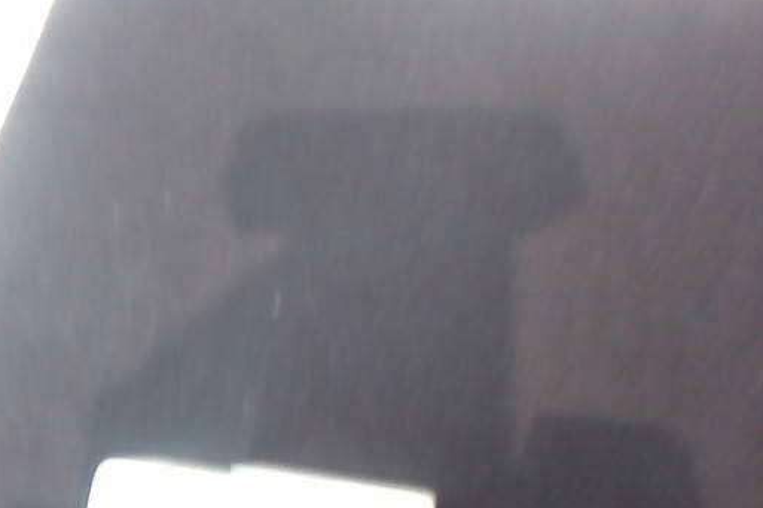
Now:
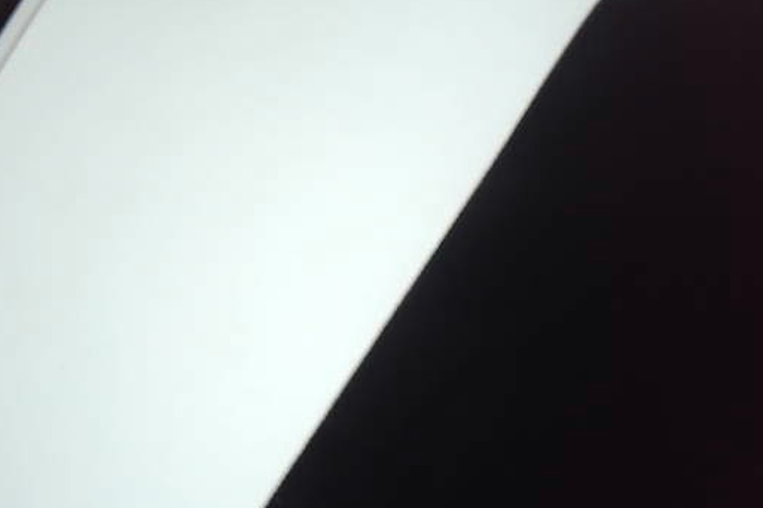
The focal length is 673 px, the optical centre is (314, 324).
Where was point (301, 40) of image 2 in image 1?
out of view
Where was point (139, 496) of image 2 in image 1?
out of view
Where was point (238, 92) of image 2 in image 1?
out of view
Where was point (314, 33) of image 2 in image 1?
out of view
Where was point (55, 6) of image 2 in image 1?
out of view
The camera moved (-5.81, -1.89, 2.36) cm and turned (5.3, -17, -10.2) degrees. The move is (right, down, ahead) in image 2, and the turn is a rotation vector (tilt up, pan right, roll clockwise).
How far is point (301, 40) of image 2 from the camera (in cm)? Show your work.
In image 1: out of view, so can't triangulate
Estimated depth ≈ 25.2 cm
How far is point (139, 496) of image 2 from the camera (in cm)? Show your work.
In image 1: out of view, so can't triangulate
Estimated depth ≈ 21.6 cm
